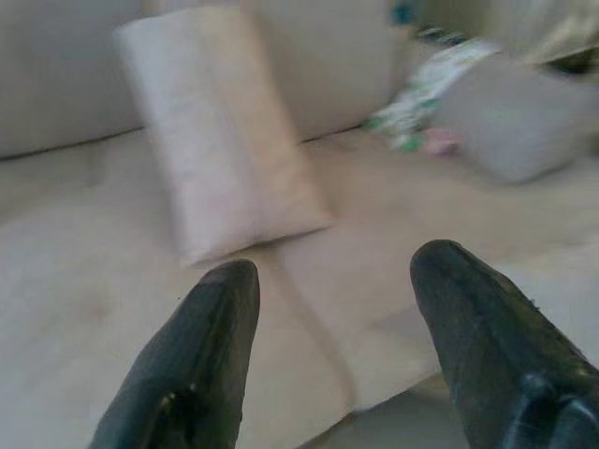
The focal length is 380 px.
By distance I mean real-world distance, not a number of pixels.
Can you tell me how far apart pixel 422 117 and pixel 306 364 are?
0.76m

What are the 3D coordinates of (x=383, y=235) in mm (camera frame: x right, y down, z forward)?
(174, 11, 785)

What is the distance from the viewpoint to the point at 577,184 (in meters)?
0.90

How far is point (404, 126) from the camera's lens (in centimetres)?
104.7

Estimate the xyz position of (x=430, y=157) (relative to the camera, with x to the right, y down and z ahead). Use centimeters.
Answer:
(33.4, -18.5, 96.6)

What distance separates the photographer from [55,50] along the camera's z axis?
1031mm

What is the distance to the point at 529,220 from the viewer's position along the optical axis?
825 mm

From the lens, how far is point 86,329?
607mm

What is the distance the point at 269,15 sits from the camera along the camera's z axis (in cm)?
90.1

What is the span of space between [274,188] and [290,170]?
0.212ft

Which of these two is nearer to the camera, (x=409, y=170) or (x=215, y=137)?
(x=215, y=137)

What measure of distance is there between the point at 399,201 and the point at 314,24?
0.50 metres

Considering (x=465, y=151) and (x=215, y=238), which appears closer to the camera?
(x=215, y=238)

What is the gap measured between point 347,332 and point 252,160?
0.35 m

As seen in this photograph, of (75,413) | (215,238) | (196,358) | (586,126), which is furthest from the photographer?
(586,126)

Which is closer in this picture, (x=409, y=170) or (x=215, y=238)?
(x=215, y=238)

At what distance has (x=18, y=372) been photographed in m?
0.56

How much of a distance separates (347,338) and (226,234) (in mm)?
279

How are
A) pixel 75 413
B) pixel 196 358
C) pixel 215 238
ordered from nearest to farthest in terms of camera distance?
pixel 196 358 < pixel 75 413 < pixel 215 238

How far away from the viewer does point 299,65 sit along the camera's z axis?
0.96 m

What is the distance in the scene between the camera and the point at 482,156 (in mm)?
928

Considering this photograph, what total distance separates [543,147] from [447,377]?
96.0 centimetres

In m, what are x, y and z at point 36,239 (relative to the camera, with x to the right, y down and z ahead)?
(-0.564, 0.020, 0.812)
